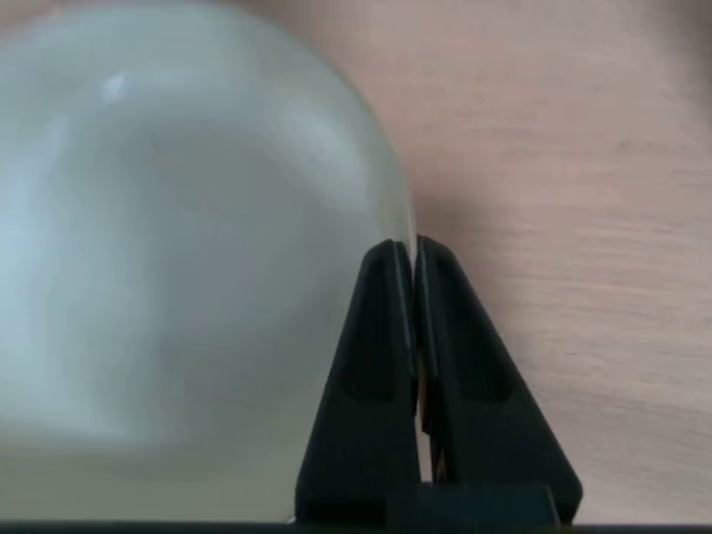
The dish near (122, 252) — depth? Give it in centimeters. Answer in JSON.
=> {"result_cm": 16.8}
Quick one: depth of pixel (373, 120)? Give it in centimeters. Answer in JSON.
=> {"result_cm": 15.1}
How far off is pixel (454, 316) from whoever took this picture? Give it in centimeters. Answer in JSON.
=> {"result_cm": 9.7}
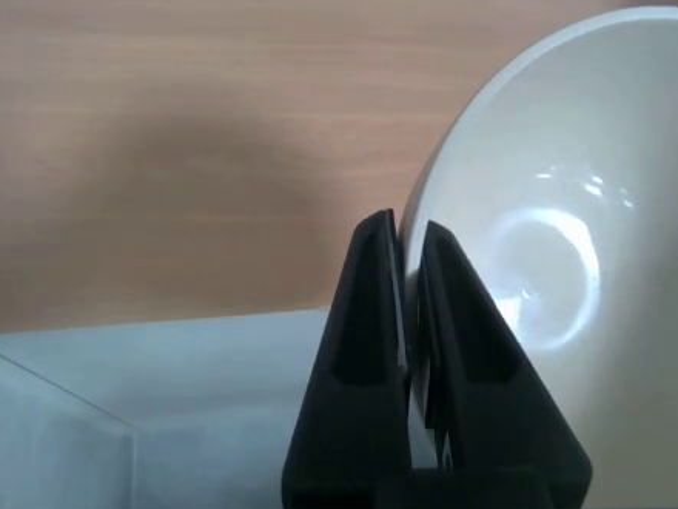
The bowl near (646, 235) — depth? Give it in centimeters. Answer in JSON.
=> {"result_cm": 16.8}
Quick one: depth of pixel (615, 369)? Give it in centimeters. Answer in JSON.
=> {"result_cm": 17.1}
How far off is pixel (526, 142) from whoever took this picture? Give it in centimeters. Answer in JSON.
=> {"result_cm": 15.1}
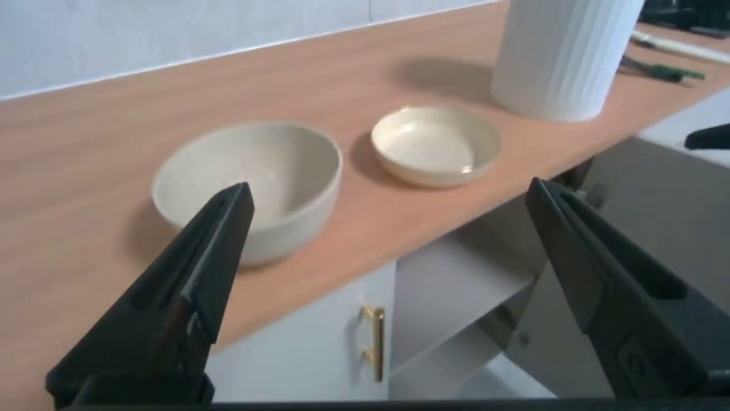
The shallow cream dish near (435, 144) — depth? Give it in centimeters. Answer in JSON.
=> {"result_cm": 45.1}
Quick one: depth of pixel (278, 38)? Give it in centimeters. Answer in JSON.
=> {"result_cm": 75.5}
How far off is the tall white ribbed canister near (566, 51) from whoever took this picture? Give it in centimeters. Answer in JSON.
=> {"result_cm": 44.5}
